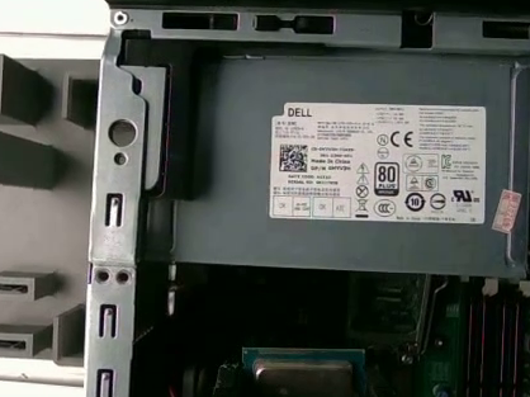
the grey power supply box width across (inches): 3.1
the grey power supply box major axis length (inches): 4.7
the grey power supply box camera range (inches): 7.2
